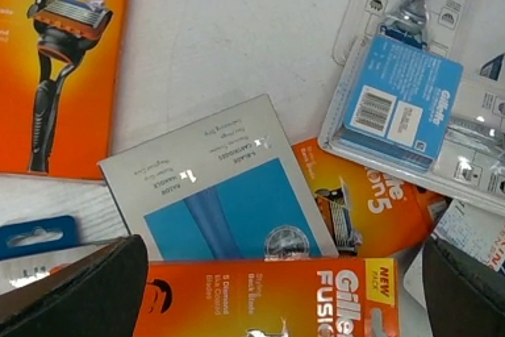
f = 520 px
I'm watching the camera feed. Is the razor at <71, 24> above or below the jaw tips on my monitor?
The razor at <71, 24> appears above the jaw tips in the picture.
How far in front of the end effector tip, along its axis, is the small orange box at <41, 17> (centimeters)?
I'd say 21.8 centimeters.
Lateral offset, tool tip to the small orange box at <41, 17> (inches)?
6.8 inches left to line up with the small orange box at <41, 17>.
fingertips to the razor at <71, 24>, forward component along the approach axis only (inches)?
8.6 inches or so.
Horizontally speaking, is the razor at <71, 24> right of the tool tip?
No.
